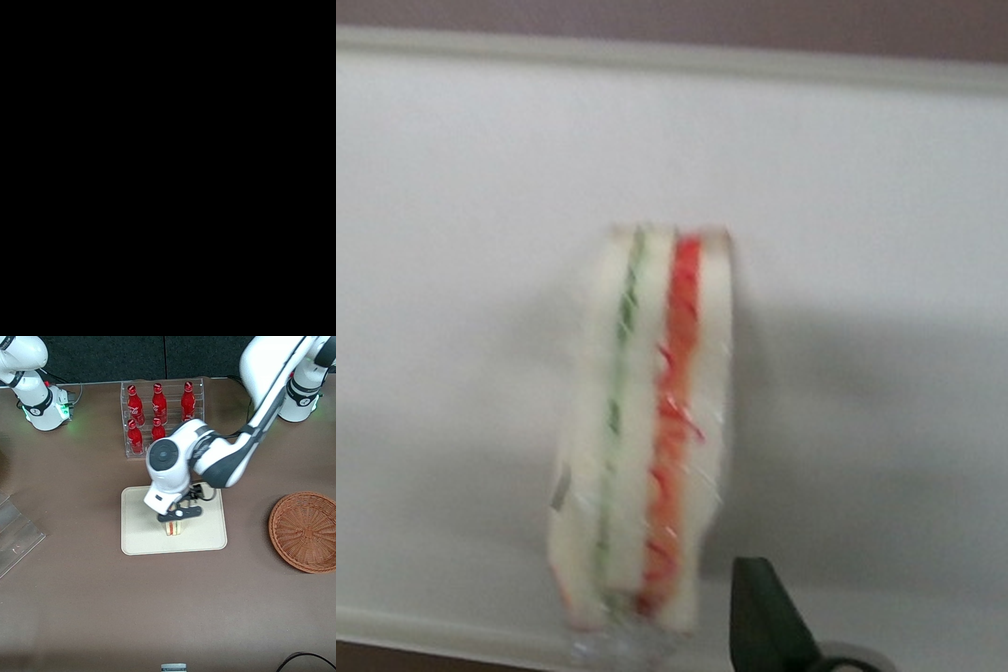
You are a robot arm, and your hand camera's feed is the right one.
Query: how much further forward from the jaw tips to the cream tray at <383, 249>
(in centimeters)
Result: About 15.2 cm
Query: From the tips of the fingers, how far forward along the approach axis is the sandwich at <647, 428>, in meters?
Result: About 0.071 m
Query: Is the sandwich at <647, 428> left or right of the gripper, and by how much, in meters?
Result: 0.035 m to the right
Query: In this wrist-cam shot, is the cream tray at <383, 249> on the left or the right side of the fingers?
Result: Left
